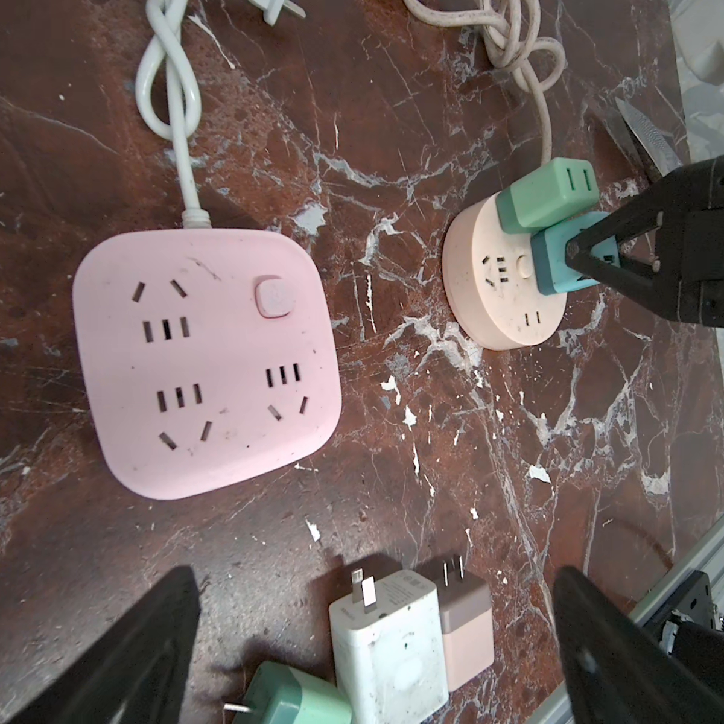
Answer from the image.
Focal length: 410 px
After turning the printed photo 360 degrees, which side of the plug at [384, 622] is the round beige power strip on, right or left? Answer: right
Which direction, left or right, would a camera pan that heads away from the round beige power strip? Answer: left
